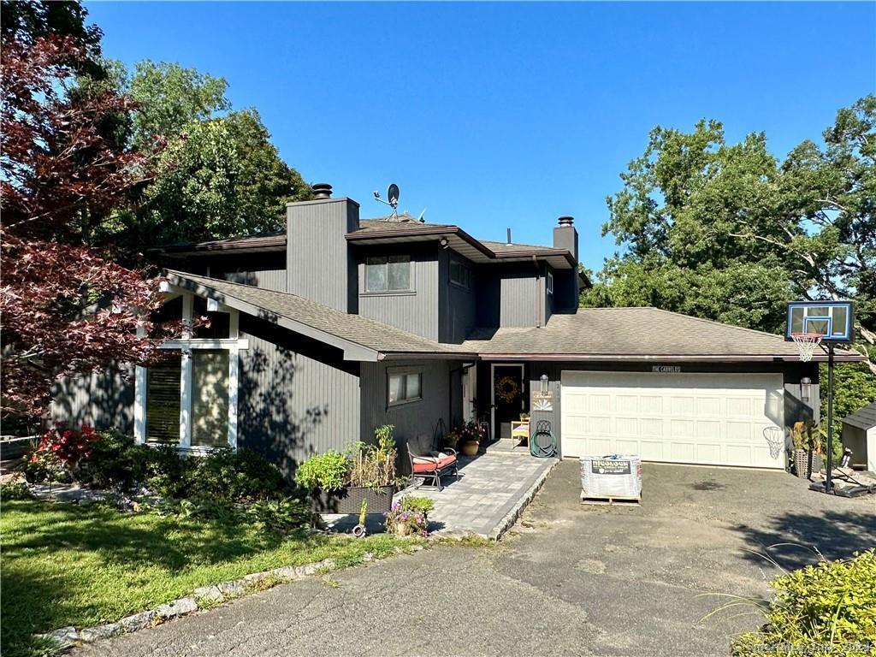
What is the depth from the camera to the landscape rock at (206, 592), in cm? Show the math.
Opposite edges: (189, 597), (229, 590)
Physical size across the view ≈ 41.3 cm
Size in the image = √((229 − 189)² + (597 − 590)²) = 41 px
Focal length ≈ 530 px
Depth = focal length × physical size / size in the image = 530 × 41.3 / 41 = 533.9 cm
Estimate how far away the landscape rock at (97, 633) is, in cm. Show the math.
Opposite edges: (79, 637), (120, 629)
Physical size across the view ≈ 36.6 cm
Size in the image = √((120 − 79)² + (637 − 629)²) = 42 px
Depth = focal length × physical size / size in the image = 530 × 36.6 / 42 = 461.9 cm
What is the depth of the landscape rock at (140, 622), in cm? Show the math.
Opposite edges: (121, 627), (155, 616)
Physical size across the view ≈ 32.0 cm
Size in the image = √((155 − 121)² + (627 − 616)²) = 36 px
Depth = focal length × physical size / size in the image = 530 × 32.0 / 36 = 471.1 cm
